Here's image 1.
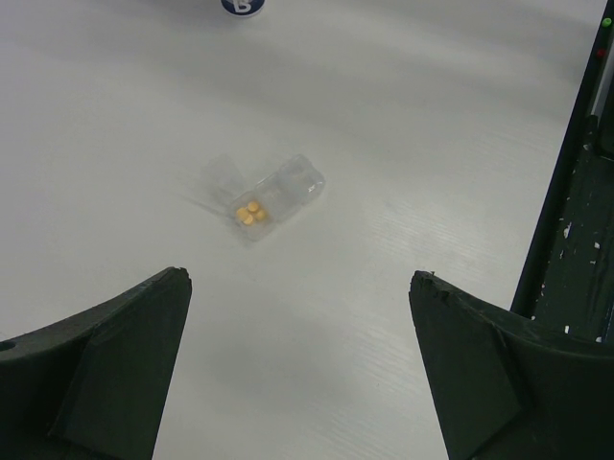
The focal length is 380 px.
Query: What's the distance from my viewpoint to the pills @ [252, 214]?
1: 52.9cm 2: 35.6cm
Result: 2: 35.6cm
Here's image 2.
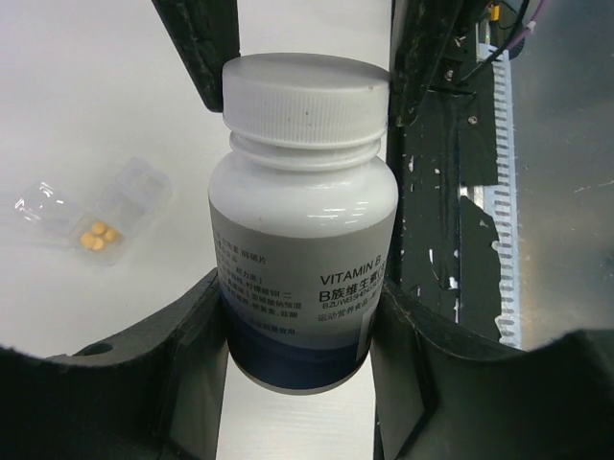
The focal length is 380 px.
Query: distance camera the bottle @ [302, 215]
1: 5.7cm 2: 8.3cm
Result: 2: 8.3cm
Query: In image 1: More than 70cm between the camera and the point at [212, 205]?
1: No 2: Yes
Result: 1: No
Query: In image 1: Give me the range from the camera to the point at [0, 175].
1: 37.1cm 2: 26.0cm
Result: 1: 37.1cm
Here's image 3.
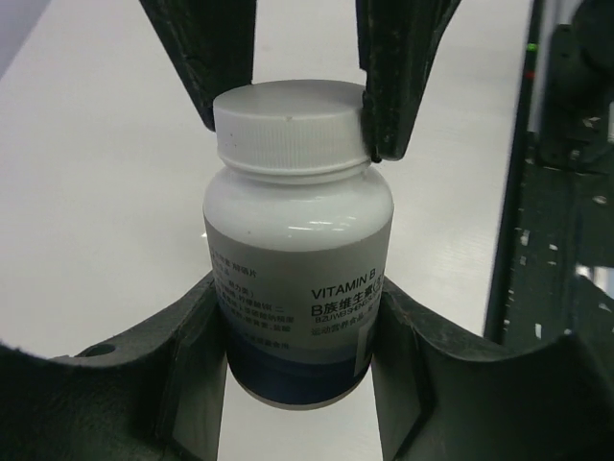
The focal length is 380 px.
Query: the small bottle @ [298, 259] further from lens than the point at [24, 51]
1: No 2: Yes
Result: 1: No
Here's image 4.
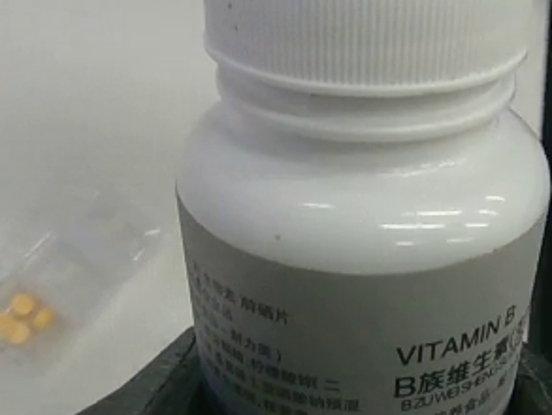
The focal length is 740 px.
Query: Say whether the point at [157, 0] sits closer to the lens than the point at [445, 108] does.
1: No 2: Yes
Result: 1: No
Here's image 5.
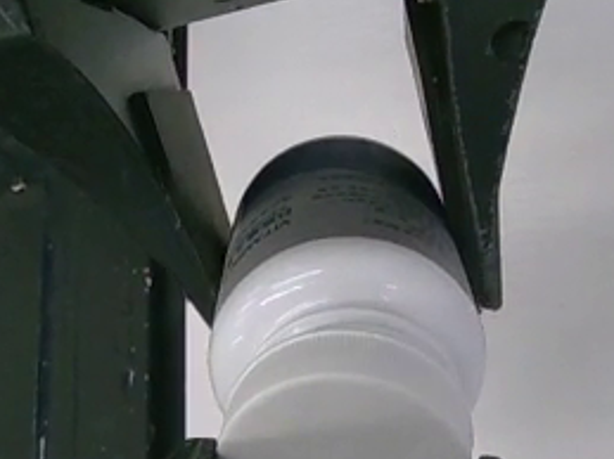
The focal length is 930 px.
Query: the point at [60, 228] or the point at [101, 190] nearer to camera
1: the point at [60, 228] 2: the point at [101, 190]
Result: 2: the point at [101, 190]
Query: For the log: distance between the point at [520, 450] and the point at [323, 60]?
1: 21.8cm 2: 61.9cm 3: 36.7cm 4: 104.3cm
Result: 1: 21.8cm
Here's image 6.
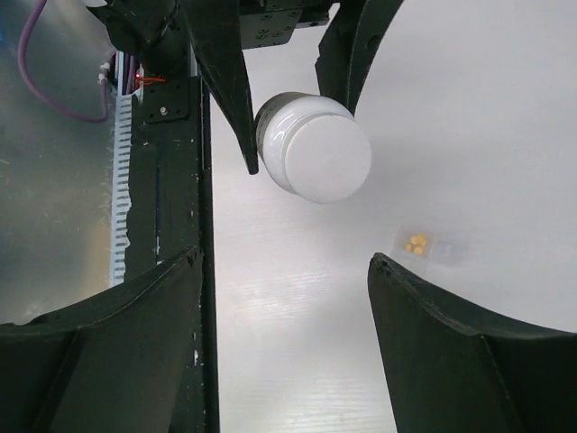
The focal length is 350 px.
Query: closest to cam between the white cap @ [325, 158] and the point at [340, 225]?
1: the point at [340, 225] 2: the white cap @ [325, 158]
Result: 2: the white cap @ [325, 158]
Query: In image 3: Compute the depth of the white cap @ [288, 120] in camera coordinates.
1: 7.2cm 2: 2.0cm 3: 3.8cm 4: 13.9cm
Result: 1: 7.2cm
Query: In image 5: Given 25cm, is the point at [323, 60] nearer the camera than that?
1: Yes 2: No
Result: 2: No
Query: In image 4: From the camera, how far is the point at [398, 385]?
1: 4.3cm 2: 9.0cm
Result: 2: 9.0cm
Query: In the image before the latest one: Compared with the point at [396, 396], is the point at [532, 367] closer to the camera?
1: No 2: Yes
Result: 1: No
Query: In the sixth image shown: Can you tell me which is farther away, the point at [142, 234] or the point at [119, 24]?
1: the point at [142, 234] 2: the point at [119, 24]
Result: 1: the point at [142, 234]
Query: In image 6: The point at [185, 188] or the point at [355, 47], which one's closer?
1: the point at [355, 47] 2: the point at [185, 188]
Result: 1: the point at [355, 47]
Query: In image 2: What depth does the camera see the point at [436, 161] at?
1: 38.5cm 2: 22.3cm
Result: 1: 38.5cm
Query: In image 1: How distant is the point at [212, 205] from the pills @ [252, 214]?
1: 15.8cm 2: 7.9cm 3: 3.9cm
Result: 3: 3.9cm
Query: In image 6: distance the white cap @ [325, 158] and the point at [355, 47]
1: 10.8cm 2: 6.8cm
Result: 2: 6.8cm
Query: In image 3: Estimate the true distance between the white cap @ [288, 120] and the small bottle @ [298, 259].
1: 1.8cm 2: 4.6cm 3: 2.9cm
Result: 3: 2.9cm
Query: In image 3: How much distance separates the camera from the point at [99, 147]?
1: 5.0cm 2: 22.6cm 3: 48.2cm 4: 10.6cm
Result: 3: 48.2cm
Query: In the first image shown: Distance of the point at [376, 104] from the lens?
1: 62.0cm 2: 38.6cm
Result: 2: 38.6cm
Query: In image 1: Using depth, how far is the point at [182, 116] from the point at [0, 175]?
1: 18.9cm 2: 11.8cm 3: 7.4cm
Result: 1: 18.9cm
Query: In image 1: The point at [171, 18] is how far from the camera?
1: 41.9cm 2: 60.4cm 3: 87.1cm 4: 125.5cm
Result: 1: 41.9cm
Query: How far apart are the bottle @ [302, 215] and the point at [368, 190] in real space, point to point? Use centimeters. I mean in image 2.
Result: 1.8cm
